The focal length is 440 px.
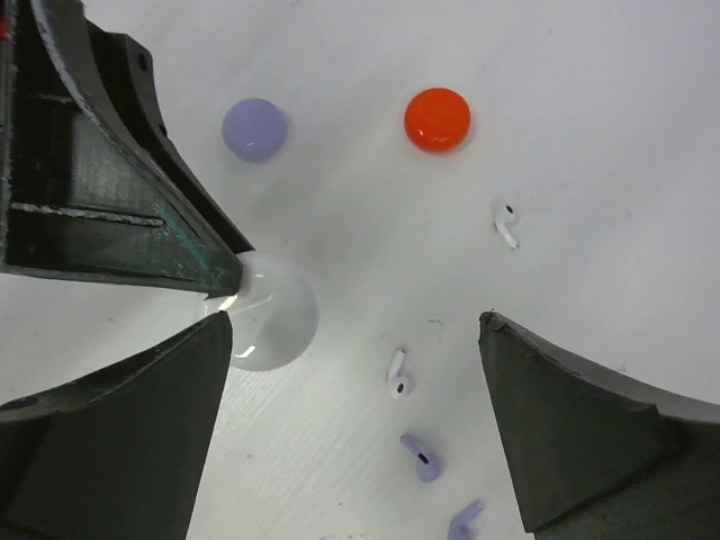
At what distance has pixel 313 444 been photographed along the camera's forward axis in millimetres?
299

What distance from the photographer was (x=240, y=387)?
0.313 metres

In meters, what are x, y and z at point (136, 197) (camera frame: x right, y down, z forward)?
(-0.082, -0.027, 0.160)

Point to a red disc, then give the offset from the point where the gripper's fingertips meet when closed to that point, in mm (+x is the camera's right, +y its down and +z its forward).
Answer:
[438,119], offset (59, -127, 168)

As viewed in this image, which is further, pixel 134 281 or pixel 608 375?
pixel 134 281

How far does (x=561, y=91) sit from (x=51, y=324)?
0.433 m

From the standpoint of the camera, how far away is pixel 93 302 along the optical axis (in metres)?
0.339

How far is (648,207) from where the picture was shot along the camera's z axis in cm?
30.8

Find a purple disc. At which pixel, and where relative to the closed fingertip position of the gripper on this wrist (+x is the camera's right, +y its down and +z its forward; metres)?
(255, 126), offset (-0.079, -0.129, 0.189)

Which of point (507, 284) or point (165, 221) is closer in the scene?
point (165, 221)

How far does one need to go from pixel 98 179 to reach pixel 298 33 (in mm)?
273

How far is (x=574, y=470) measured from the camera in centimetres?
8.6

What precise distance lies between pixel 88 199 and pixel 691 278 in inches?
13.90

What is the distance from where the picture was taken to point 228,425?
30.8cm

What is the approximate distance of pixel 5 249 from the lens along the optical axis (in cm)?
14.7

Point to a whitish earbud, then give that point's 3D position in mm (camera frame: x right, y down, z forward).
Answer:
(396, 375), at (25, 71, 301)

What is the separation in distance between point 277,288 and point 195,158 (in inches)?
9.20

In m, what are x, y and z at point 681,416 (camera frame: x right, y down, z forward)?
(0.046, 0.021, 0.062)

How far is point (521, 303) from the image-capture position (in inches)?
11.96

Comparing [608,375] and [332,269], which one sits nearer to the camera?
[608,375]
